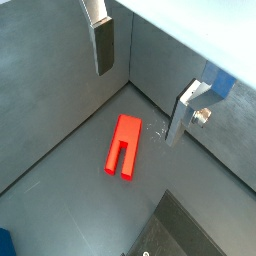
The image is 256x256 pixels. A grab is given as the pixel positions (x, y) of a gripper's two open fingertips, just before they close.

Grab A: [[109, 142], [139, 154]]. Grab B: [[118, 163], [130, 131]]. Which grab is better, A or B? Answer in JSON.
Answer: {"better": "A", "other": "too_narrow"}

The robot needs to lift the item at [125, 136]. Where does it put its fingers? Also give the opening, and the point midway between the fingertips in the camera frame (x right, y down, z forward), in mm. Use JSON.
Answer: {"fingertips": [[108, 142], [141, 151]], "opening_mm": 72, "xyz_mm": [-1, 27, 323]}

